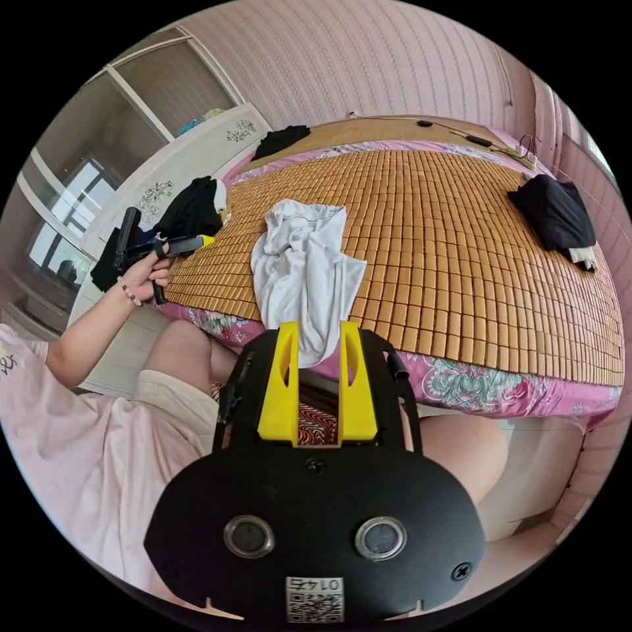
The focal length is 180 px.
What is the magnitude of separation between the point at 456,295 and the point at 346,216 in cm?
32.9

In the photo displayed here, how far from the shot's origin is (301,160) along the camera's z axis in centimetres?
72.2

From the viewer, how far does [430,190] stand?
374 millimetres

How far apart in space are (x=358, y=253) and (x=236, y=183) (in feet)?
3.555

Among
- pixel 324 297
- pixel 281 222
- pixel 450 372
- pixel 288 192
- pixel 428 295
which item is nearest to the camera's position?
pixel 450 372

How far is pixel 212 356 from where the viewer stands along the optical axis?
516 mm

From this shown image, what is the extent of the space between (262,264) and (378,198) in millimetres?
369

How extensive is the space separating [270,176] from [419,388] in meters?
1.041

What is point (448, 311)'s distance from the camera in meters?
0.261

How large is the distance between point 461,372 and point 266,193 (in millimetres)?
850

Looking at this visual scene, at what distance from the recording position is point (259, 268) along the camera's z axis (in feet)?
1.415

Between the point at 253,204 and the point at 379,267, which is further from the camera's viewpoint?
the point at 253,204

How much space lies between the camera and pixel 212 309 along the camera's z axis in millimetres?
454

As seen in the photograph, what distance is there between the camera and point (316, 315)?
33.3cm

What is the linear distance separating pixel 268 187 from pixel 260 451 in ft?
2.946

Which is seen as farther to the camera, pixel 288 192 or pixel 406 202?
pixel 288 192

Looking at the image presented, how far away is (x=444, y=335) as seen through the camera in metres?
0.250

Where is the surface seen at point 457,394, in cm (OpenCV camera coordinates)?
(22.4, 11.5, 22.7)

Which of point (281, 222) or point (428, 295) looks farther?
point (281, 222)

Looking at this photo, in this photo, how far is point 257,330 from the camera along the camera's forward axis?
1.266 ft

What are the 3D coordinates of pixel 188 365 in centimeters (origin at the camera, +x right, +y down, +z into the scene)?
(-29.9, 10.4, 36.6)

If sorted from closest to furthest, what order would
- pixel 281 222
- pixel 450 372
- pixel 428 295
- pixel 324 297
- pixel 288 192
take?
1. pixel 450 372
2. pixel 428 295
3. pixel 324 297
4. pixel 281 222
5. pixel 288 192

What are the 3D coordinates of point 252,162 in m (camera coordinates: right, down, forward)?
(-0.476, -1.189, 1.036)
